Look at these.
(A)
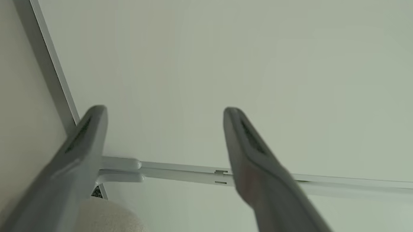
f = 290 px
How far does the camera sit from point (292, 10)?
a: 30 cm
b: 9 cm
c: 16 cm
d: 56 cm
d: 56 cm
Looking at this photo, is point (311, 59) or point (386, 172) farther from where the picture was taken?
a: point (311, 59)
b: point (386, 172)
b: point (386, 172)
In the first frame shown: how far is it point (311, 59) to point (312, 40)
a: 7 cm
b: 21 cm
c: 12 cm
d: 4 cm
d: 4 cm
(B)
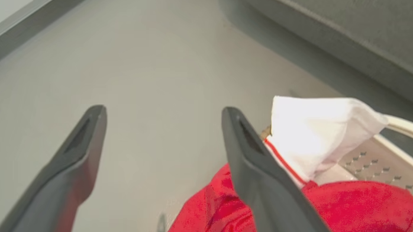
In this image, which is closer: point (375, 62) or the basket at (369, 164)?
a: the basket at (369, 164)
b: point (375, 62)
a: the basket at (369, 164)
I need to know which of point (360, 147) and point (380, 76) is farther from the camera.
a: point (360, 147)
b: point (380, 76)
b: point (380, 76)
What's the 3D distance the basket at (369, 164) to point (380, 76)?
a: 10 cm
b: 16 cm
b: 16 cm
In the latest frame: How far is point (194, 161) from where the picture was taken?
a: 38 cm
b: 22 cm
a: 38 cm
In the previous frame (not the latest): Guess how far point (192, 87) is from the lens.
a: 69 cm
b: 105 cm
a: 69 cm
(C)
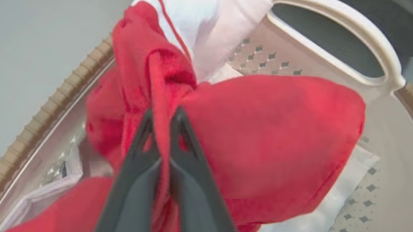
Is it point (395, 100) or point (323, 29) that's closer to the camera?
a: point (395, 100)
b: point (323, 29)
a: point (395, 100)
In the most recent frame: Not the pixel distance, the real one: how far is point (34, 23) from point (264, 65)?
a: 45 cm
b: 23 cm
b: 23 cm
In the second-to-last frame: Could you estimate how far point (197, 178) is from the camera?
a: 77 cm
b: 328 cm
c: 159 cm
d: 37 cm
d: 37 cm
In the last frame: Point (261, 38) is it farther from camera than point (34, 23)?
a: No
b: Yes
a: No
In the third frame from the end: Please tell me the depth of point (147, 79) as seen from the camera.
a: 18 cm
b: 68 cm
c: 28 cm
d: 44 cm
b: 68 cm
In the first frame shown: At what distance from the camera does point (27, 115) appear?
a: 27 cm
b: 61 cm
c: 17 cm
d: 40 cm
b: 61 cm
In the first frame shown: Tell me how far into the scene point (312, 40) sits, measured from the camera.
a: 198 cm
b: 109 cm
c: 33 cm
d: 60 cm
d: 60 cm
